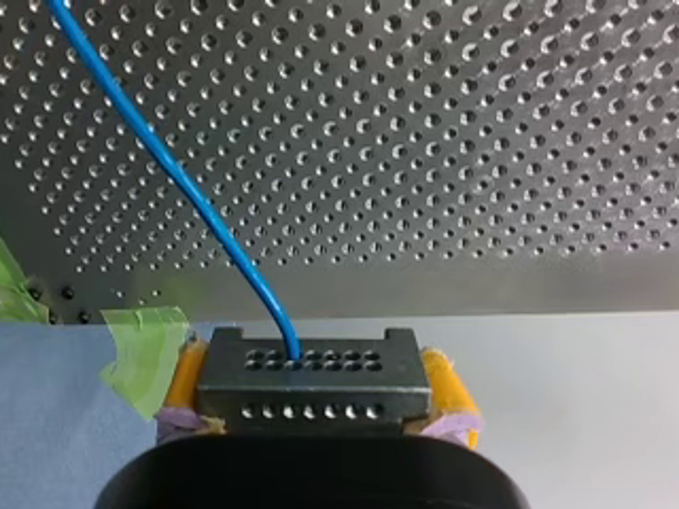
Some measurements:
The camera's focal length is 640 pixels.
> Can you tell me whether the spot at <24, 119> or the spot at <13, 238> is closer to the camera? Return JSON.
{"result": "spot at <24, 119>"}
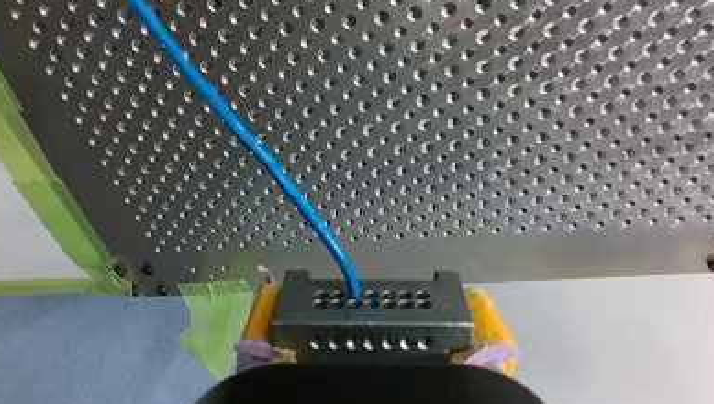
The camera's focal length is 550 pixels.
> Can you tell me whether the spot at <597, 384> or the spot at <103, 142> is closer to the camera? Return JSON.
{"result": "spot at <103, 142>"}
